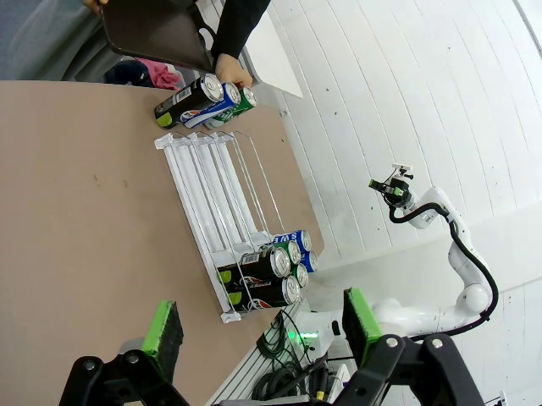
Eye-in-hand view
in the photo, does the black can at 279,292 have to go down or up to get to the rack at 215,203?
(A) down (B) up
(B) up
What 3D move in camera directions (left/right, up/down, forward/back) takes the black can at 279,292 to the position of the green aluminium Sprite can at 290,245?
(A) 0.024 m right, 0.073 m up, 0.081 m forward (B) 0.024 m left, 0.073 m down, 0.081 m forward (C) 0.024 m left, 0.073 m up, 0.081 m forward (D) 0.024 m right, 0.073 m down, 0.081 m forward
(A) 0.024 m right, 0.073 m up, 0.081 m forward
